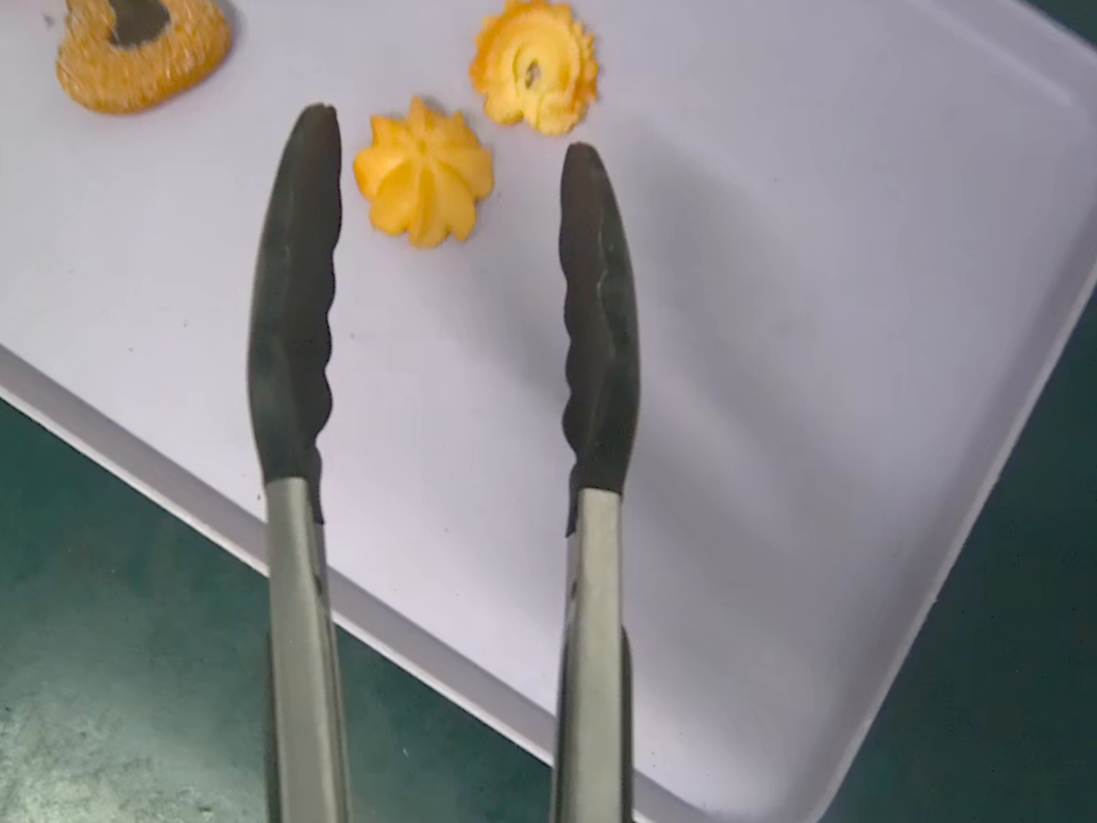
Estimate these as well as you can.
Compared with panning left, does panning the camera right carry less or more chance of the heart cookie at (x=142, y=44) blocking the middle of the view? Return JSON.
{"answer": "less"}

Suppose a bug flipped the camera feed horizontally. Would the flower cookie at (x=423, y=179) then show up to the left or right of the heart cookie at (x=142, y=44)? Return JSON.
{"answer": "left"}

